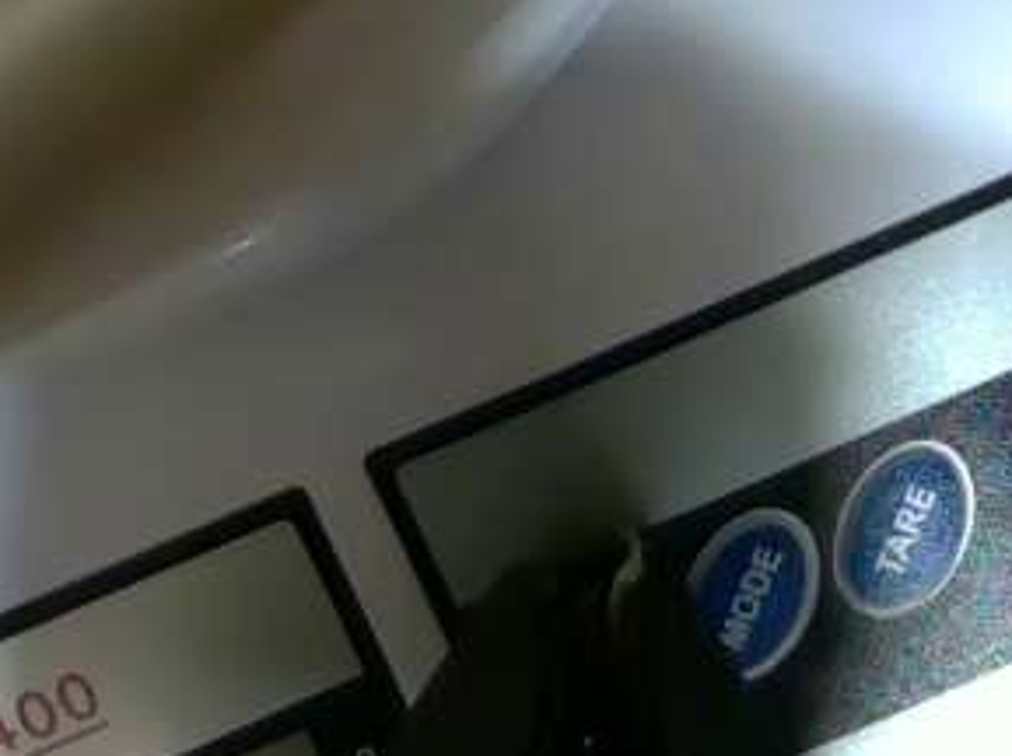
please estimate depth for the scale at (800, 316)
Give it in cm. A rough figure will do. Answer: 10 centimetres
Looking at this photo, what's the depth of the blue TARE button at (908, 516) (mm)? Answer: 97 millimetres
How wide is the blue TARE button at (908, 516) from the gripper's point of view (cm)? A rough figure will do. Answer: 1 centimetre
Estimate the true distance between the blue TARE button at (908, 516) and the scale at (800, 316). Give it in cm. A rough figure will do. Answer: 2 centimetres
